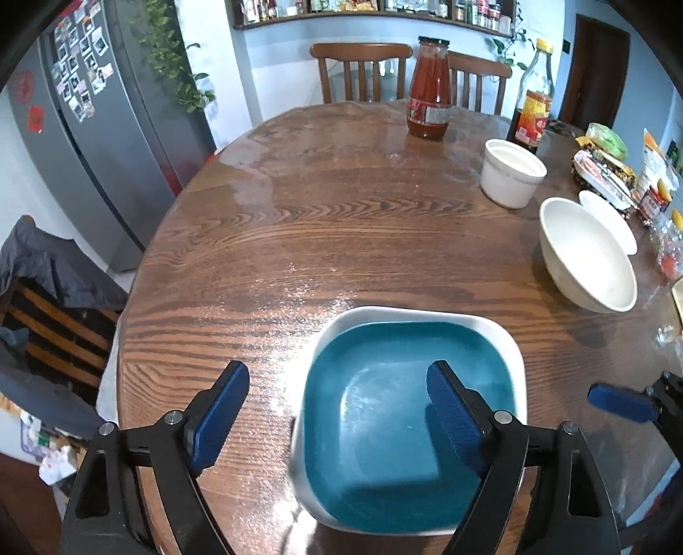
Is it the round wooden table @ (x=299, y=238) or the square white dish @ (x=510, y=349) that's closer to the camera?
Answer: The square white dish.
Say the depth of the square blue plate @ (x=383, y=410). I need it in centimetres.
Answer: 15.4 centimetres.
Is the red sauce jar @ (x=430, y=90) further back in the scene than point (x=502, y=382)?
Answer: Yes.
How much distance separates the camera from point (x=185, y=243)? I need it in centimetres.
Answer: 26.9 centimetres.
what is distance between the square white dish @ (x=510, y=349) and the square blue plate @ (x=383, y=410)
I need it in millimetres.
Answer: 98 millimetres.
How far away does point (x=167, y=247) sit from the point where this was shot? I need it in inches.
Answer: 10.6 inches.
